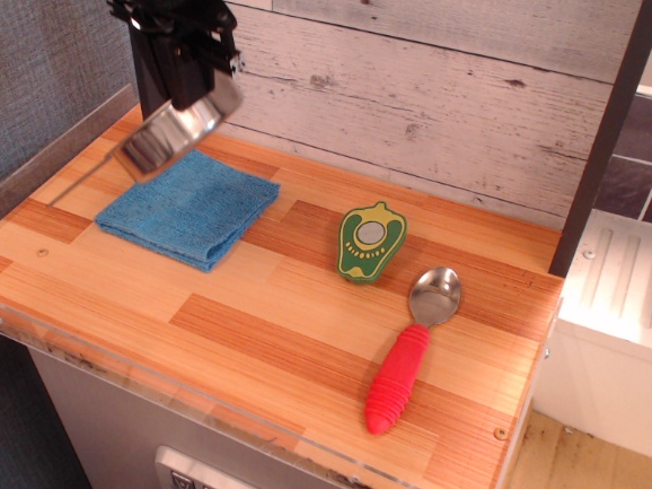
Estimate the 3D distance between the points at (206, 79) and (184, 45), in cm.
3.9
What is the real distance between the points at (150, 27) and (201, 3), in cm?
3.9
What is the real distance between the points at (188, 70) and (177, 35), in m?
0.020
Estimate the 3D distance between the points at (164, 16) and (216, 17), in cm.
2.9
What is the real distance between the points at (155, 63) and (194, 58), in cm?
3.1
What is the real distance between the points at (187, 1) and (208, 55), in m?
0.027
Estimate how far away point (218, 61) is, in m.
0.344
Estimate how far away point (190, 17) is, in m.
0.332
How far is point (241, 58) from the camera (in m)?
0.343
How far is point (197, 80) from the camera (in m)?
0.384
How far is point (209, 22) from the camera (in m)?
0.328
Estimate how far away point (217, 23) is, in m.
0.327
